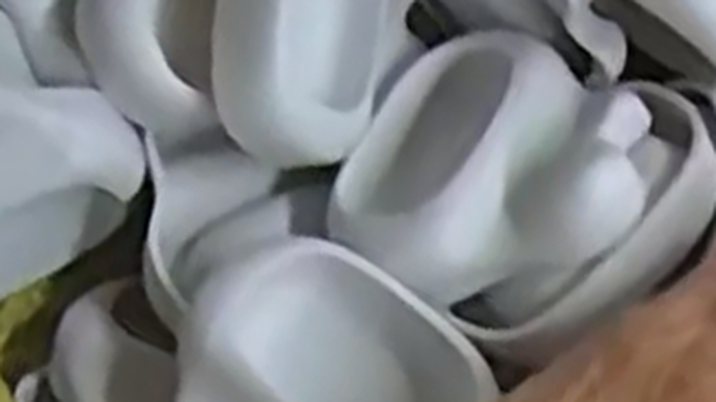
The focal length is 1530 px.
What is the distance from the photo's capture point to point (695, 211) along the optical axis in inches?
11.47

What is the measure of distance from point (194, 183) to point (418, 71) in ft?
0.17

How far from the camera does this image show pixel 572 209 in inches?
11.04

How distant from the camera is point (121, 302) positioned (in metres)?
0.32

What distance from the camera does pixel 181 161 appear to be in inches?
12.68

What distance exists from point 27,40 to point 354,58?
0.07 meters

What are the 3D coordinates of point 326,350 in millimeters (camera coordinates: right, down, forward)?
(-6, 28, 286)

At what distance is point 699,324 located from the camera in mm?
252

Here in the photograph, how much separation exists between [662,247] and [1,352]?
14.3 cm

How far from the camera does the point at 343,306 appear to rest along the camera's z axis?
0.946 ft

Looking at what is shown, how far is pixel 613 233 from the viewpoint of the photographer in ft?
0.92

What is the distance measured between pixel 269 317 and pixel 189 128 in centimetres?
5.6

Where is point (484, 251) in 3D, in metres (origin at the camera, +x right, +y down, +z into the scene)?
(0.024, 0.010, 0.288)

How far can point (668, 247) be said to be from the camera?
0.946 ft

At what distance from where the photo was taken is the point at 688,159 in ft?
0.95

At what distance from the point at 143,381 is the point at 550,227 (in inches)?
3.35

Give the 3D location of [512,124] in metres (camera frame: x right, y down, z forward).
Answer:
(0.030, -0.015, 0.299)
